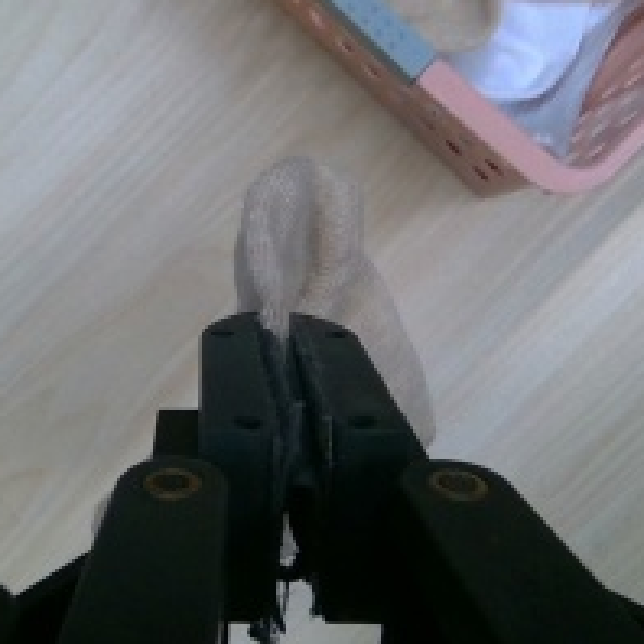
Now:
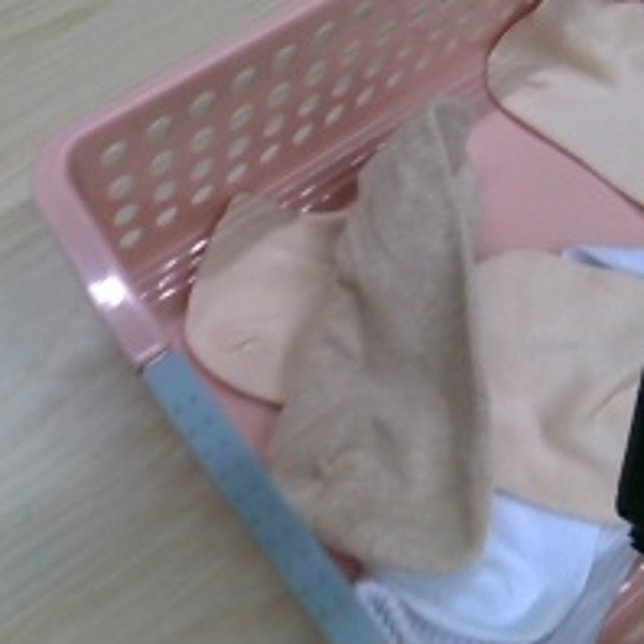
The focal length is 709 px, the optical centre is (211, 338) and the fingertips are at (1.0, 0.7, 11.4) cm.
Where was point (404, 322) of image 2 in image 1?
out of view
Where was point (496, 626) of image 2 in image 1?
[514, 89]
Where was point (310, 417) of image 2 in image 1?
out of view
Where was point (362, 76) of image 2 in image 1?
out of view
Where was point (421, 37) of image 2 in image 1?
out of view
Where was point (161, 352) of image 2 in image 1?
out of view
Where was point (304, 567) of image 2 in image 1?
[376, 17]
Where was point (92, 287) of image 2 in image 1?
out of view
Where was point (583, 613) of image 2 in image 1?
[578, 74]
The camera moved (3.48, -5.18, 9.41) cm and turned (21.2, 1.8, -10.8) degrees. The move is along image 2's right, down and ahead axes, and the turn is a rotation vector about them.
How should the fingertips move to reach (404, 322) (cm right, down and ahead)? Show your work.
Match in image 1: out of view, so can't triangulate
Estimated depth ≈ 21.7 cm
Right of the camera = (x − centre x) × depth / focal length = (404 − 211) × 21.7 / 709 = 5.9 cm
Down from the camera = (y − centre y) × depth / focal length = (322 − 338) × 21.7 / 709 = -0.5 cm
Offset = (right, down, depth) − fingertips = (5.9, -0.5, 21.7) − (1.0, 0.7, 11.4) = (4.9, -1.2, 10.3) cm
Between the fingers? no
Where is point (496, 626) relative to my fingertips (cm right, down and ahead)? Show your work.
Match in image 1: (514, 89)
Lens distortion: small
With the camera's turn undone = (514, 89) rotated by (-21.2, -1.8, 10.8) degrees = (491, 416)
Shift in y = 416 − 626 = -210 px
Pixels from centre = 416 − 338 = 78 px
Depth = (focal length × move down − pixels from centre × move ahead) / shift = (709 × (-5.18) − 78 × 9.41) / (-210) = (-3672.62 − 733.98) / (-210) = -4406.6 / (-210) = 21.0 cm
Right of the camera = (x − centre x) × depth / focal length = (496 − 211) × 21.0 / 709 = 8.4 cm
Down from the camera = (y − centre y) × depth / focal length = (626 − 338) × 21.0 / 709 = 8.5 cm
Offset = (right, down, depth) − fingertips = (8.4, 8.5, 21.0) − (1.0, 0.7, 11.4) = (7.4, 7.8, 9.6) cm
Between the fingers? no
